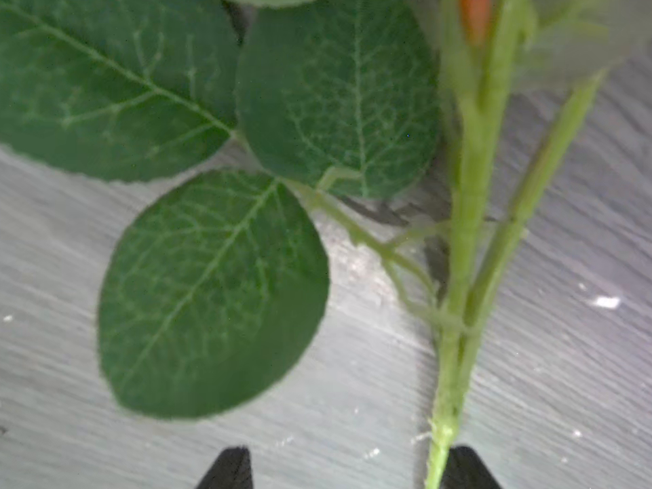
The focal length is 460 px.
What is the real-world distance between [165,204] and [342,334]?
5.3 centimetres

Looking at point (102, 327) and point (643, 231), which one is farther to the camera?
point (643, 231)

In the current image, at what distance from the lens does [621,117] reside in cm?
7.9

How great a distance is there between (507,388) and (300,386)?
0.054 m

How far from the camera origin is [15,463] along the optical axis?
13.6 cm

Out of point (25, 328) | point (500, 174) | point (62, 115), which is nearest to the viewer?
point (62, 115)

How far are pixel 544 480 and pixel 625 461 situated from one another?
2.4 cm

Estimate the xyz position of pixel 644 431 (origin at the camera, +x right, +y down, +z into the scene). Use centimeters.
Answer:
(9.2, 5.0, 13.1)

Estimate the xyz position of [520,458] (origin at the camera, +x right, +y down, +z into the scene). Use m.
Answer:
(0.058, 0.059, 0.137)

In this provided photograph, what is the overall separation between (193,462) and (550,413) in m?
0.102

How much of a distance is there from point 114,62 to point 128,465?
11.2cm

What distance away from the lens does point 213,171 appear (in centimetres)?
7.5

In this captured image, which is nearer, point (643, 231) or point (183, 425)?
point (643, 231)

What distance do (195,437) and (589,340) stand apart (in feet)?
0.348

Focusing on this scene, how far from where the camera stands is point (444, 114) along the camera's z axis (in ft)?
0.246

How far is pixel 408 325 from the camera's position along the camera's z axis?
108 mm

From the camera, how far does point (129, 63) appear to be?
6.9 centimetres

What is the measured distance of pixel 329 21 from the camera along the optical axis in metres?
0.067

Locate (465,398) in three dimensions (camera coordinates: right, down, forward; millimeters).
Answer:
(35, 36, 116)

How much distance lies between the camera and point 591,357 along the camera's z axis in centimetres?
11.4

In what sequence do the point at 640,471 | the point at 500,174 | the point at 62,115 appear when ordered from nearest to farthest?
the point at 62,115 < the point at 500,174 < the point at 640,471

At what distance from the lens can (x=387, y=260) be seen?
9.6cm
